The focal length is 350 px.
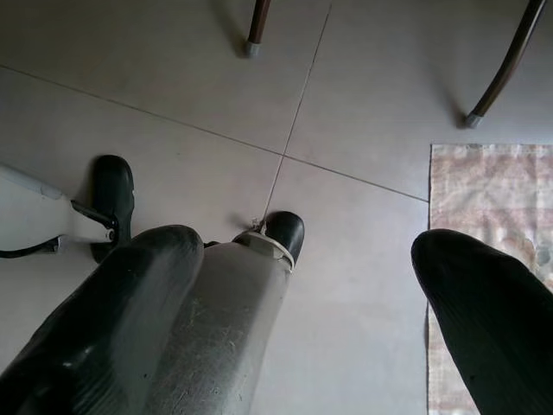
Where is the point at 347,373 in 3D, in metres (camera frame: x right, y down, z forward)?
(0.133, 0.319, 0.651)

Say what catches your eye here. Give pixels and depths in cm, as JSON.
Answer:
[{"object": "tiled floor", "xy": [362, 113], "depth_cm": 64.9}]

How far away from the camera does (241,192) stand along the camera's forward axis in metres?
0.643

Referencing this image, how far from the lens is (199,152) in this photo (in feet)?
2.101

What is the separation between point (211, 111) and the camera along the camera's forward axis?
640mm

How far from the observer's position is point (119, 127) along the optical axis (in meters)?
0.637

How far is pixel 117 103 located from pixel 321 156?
0.387 m

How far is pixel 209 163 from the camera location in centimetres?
64.1

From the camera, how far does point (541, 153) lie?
2.158ft

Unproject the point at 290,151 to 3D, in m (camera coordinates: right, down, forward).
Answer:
(0.026, -0.095, 0.646)

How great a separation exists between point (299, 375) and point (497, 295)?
65.5 centimetres

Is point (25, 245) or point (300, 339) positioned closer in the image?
point (25, 245)

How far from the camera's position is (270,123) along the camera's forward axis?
2.113 feet

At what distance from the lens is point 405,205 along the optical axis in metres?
0.653

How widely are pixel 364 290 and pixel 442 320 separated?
0.589m

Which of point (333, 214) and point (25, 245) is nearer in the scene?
point (25, 245)

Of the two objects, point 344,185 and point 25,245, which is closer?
point 25,245

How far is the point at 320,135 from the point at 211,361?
0.562 meters
